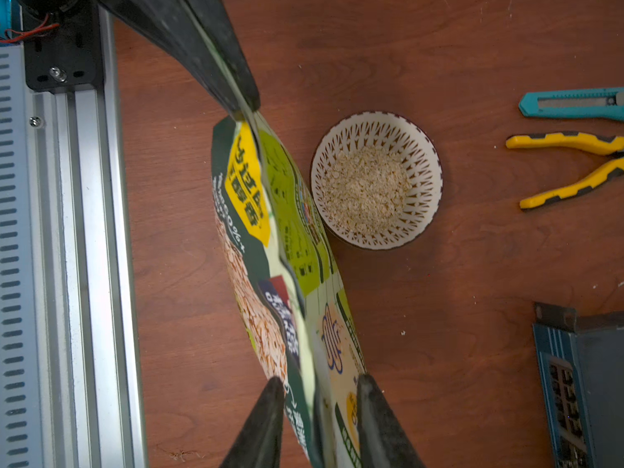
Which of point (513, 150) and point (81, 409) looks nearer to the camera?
point (81, 409)

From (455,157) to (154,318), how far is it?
13.69 inches

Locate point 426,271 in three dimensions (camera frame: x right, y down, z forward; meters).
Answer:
(0.120, 0.036, 0.287)

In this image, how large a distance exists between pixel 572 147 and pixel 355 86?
249 millimetres

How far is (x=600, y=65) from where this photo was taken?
0.310m

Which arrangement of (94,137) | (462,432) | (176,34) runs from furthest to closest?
(94,137)
(462,432)
(176,34)

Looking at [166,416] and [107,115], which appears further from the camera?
[107,115]

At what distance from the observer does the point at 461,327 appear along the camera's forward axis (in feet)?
0.923

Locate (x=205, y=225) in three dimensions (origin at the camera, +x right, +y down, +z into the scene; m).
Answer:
(-0.107, -0.008, 0.290)

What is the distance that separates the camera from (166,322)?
0.923 feet

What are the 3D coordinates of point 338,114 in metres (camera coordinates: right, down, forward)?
(0.029, -0.121, 0.301)

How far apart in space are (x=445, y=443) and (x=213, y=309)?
26.2 cm

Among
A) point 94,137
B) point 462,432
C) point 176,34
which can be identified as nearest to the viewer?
point 176,34

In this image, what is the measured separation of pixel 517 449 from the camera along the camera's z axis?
271 millimetres

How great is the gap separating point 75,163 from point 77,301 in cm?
13.0

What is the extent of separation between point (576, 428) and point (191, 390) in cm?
36.1

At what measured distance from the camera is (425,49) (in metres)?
0.309

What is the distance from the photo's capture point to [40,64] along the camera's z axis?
0.949ft

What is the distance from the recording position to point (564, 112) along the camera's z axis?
0.294 m

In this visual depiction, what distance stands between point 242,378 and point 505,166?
1.137 ft

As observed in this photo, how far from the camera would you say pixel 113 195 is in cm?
29.1

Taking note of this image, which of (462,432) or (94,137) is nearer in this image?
(462,432)

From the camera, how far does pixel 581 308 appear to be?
284 mm
